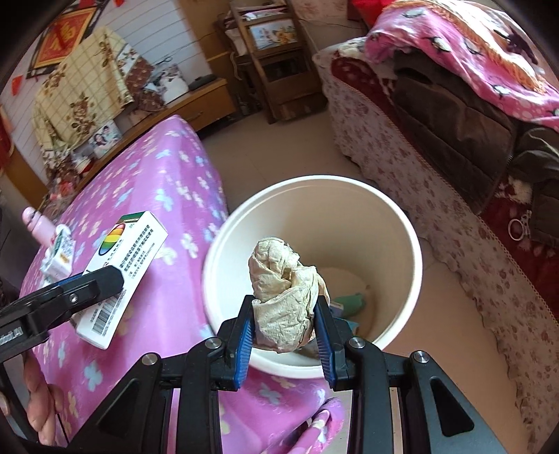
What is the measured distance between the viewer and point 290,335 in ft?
0.313

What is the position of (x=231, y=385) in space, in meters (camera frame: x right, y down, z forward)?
(-0.018, 0.049, 0.064)

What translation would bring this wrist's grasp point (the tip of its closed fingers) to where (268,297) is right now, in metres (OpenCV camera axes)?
(-0.008, -0.011, -0.022)

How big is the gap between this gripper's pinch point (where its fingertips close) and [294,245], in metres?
0.287

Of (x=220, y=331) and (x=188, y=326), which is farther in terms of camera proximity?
(x=188, y=326)

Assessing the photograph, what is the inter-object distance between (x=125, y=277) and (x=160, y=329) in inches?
2.28

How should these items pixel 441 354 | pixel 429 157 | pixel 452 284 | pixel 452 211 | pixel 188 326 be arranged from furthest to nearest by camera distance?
pixel 452 284 > pixel 441 354 > pixel 452 211 > pixel 429 157 > pixel 188 326

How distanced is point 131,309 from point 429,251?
69.8 centimetres

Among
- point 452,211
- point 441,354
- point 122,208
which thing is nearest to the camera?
point 122,208

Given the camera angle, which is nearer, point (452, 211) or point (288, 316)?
point (288, 316)

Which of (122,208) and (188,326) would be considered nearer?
(188,326)

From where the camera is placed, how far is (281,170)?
3.070ft

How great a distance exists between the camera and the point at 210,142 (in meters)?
1.359

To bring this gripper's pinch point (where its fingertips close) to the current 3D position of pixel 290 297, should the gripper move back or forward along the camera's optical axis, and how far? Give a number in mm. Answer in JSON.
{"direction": "back", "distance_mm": 32}

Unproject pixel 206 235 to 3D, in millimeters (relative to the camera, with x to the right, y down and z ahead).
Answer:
(-135, -22, 368)

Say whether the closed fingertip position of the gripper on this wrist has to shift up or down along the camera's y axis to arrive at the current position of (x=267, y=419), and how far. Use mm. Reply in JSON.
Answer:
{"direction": "down", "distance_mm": 146}

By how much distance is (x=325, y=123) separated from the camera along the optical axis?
1.082m

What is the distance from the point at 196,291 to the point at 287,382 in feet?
0.664

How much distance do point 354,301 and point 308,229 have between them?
6.73 inches

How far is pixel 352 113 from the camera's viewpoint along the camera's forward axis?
56.0 centimetres

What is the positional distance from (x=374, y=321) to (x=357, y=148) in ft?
1.931

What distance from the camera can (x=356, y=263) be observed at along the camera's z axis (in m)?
0.420

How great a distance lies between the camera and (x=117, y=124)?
1.070m

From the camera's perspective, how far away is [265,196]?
31.6cm

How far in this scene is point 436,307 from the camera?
0.457m

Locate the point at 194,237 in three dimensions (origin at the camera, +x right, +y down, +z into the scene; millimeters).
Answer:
(-133, -16, 308)

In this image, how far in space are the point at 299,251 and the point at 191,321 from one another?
0.277 meters
